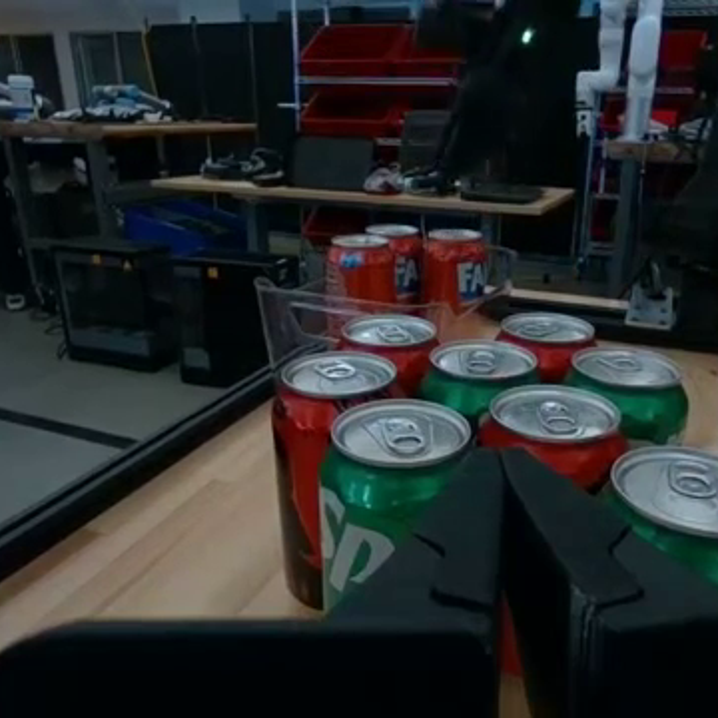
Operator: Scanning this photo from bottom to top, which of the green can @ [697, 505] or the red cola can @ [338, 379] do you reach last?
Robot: the red cola can
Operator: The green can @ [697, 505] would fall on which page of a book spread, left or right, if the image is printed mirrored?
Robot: left
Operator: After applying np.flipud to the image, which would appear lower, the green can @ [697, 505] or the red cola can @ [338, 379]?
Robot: the red cola can
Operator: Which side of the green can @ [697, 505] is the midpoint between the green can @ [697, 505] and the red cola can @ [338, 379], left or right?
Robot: left
